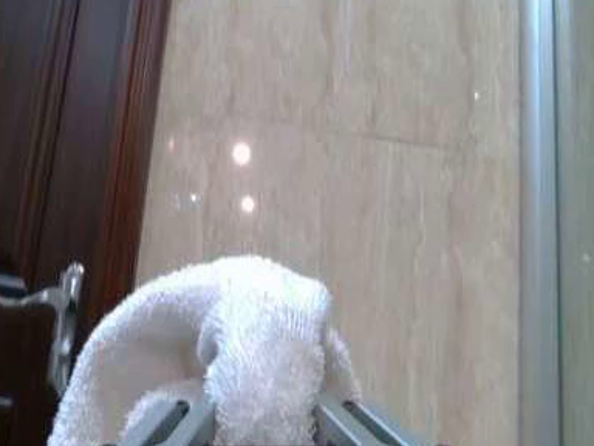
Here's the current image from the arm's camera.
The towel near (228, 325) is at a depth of 185 mm.
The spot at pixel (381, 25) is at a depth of 765 mm.
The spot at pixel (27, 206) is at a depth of 758 mm.
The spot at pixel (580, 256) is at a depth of 680 mm.
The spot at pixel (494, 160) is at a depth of 744 mm.
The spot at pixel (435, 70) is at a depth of 760 mm.
